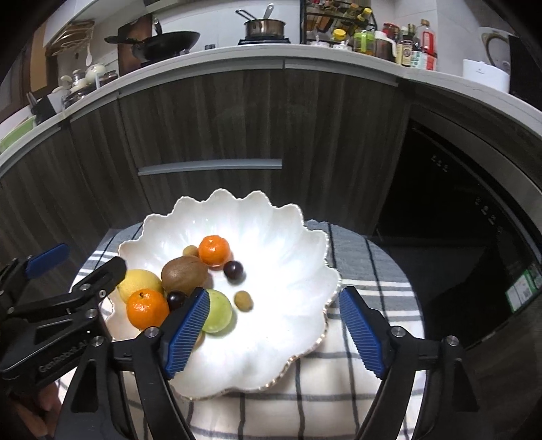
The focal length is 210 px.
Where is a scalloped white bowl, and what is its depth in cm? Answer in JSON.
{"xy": [298, 217], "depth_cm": 28.2}
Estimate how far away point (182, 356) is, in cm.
7.4
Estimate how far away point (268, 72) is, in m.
0.476
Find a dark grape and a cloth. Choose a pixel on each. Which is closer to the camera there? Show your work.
Dark grape: at (233, 270), depth ≈ 26.5 cm
Cloth: at (373, 271), depth ≈ 29.4 cm
Compare the depths: 26.5 < 29.4
Closer: dark grape
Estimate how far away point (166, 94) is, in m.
0.506
